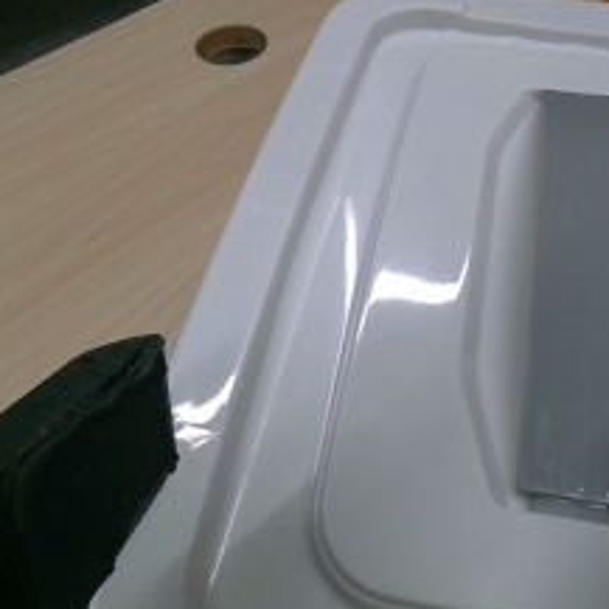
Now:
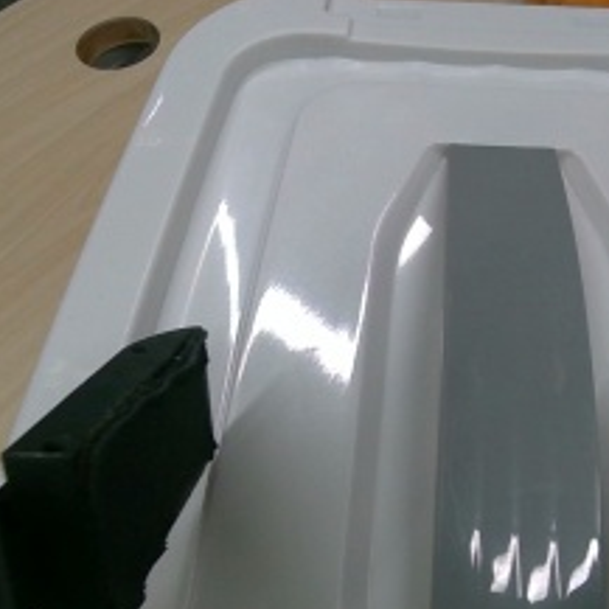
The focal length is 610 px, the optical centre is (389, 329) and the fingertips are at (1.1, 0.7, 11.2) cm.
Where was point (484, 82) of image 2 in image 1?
[569, 53]
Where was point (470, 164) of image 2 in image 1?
[558, 101]
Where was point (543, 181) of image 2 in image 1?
out of view
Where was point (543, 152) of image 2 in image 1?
out of view
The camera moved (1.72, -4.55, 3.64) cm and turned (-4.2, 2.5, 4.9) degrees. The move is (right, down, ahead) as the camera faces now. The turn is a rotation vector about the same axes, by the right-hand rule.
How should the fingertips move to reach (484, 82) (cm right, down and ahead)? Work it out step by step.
Match in image 1: (569, 53)
Lens distortion: small
Corrected for the turn = (569, 53) rotated by (4.2, -2.5, -4.9) degrees = (520, -13)
Parallax in y = -13 − 82 = -95 px
Pixels from centre = -13 − 329 = -342 px
Depth = (focal length × move down − pixels from centre × move ahead) ÷ parallax = (610 × (-4.55) − (-342) × 3.64) ÷ (-95) = (-2775.5 − (-1244.88)) ÷ (-95) = -1530.62 ÷ (-95) = 16.1 cm
Right of the camera = (x − centre x) × depth ÷ focal length = (484 − 389) × 16.1 ÷ 610 = 2.5 cm
Down from the camera = (y − centre y) × depth ÷ focal length = (82 − 329) × 16.1 ÷ 610 = -6.5 cm
Offset = (right, down, depth) − fingertips = (2.5, -6.5, 16.1) − (1.1, 0.7, 11.2) = (1.4, -7.2, 4.9) cm
Would the fingertips close on that exact spot? no
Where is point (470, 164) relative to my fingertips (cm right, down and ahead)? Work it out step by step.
Match in image 1: (558, 101)
Lens distortion: small
Corrected for the turn = (558, 101) rotated by (4.2, -2.5, -4.9) degrees = (512, 38)
Parallax in y = 38 − 164 = -126 px
Pixels from centre = 38 − 329 = -291 px
Depth = (focal length × move down − pixels from centre × move ahead) ÷ parallax = (610 × (-4.55) − (-291) × 3.64) ÷ (-126) = (-2775.5 − (-1059.24)) ÷ (-126) = -1716.26 ÷ (-126) = 13.6 cm
Right of the camera = (x − centre x) × depth ÷ focal length = (470 − 389) × 13.6 ÷ 610 = 1.8 cm
Down from the camera = (y − centre y) × depth ÷ focal length = (164 − 329) × 13.6 ÷ 610 = -3.7 cm
Offset = (right, down, depth) − fingertips = (1.8, -3.7, 13.6) − (1.1, 0.7, 11.2) = (0.7, -4.4, 2.4) cm
Would the fingertips close on that exact spot? no
